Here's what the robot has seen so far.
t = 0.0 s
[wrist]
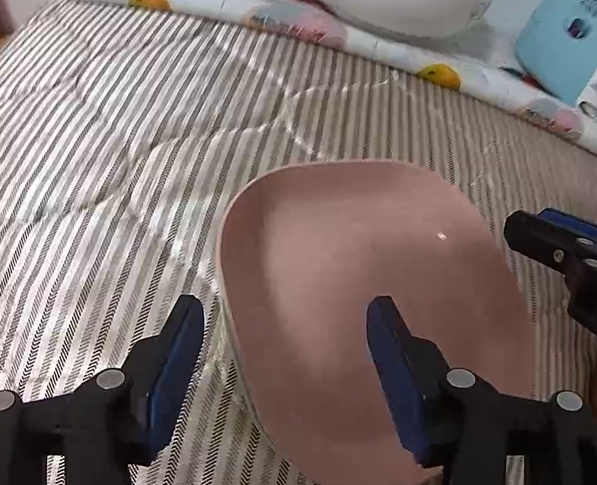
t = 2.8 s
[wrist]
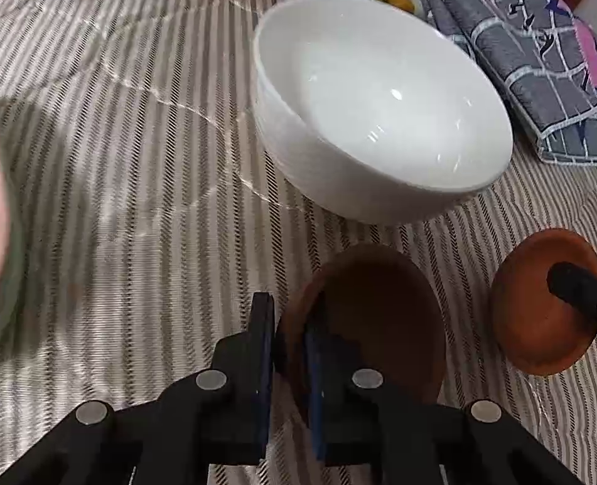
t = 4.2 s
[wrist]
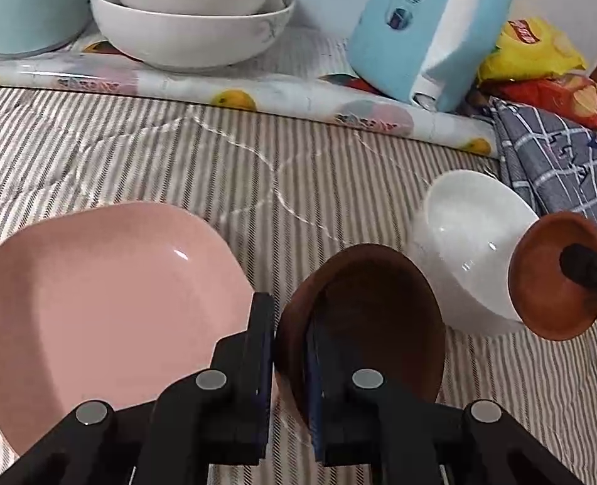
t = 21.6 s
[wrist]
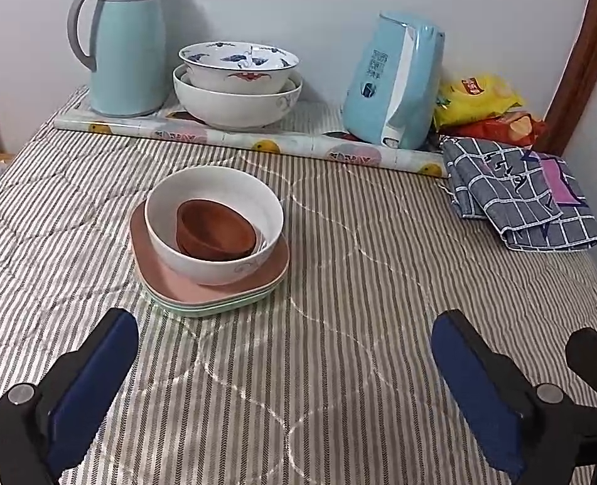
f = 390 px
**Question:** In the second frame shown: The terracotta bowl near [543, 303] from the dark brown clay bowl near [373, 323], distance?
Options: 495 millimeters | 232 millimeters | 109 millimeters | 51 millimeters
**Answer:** 109 millimeters

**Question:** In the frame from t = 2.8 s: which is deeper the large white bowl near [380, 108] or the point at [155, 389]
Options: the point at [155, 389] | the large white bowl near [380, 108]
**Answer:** the large white bowl near [380, 108]

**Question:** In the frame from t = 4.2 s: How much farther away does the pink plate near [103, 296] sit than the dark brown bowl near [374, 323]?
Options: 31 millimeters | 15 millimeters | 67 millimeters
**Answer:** 67 millimeters

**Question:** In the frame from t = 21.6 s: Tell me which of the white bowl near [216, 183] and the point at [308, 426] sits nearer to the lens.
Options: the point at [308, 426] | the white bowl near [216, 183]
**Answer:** the point at [308, 426]

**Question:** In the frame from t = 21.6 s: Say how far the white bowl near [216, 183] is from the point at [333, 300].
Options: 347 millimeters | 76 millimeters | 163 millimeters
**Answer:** 163 millimeters

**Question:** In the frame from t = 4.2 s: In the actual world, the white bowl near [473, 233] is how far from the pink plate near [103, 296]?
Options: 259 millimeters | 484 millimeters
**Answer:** 259 millimeters

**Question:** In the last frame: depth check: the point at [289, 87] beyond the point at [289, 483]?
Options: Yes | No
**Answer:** Yes

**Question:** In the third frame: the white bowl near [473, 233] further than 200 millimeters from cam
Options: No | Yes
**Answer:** Yes

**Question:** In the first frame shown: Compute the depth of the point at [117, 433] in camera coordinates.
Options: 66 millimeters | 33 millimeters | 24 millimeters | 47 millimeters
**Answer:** 66 millimeters

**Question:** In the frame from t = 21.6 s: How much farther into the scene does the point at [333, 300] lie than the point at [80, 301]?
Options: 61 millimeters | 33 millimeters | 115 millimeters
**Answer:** 61 millimeters

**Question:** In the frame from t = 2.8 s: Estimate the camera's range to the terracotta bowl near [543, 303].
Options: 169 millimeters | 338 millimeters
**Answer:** 169 millimeters

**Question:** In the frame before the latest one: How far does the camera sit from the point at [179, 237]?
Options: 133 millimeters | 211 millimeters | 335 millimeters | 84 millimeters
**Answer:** 211 millimeters

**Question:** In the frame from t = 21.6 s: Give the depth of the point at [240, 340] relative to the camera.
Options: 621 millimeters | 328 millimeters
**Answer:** 328 millimeters

